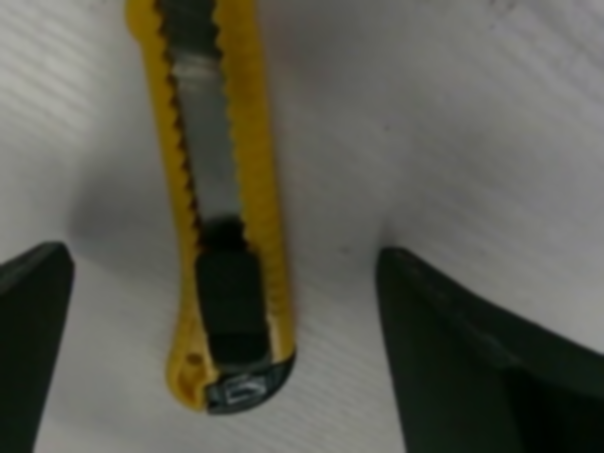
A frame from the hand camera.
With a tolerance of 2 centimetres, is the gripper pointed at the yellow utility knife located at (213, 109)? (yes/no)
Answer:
No
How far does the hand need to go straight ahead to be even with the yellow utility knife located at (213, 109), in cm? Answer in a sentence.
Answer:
The gripper's remaining advance to be level with the yellow utility knife located at (213, 109) is 1.2 centimetres.
